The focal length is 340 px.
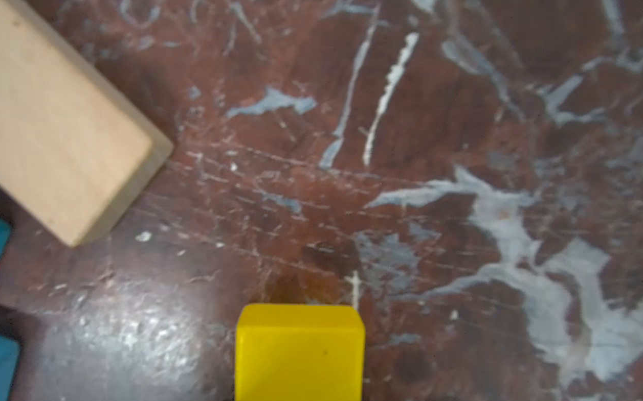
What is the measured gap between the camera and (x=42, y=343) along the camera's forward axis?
8.7 cm

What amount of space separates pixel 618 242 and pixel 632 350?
2.9 centimetres

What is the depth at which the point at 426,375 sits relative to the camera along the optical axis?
9.7 centimetres

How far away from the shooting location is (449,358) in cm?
9.7

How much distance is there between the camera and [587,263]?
0.098 metres

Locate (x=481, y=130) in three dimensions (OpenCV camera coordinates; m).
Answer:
(0.040, -0.017, 0.093)

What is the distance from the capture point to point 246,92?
8.7 centimetres

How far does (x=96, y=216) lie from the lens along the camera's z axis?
2.86 inches

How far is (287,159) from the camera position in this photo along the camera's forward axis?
89mm

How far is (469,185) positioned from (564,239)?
29 millimetres

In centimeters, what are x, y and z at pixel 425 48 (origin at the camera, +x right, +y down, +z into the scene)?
(2.5, -3.5, 9.0)

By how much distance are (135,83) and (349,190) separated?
60 mm

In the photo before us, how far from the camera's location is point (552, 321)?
0.323 feet

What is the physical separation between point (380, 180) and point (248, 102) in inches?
1.52

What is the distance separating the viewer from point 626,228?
9.8cm

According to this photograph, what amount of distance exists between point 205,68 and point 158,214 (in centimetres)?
3.7

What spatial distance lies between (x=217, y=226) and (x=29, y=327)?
58 millimetres

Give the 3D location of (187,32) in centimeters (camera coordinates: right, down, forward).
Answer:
(-3.4, -3.9, 8.5)
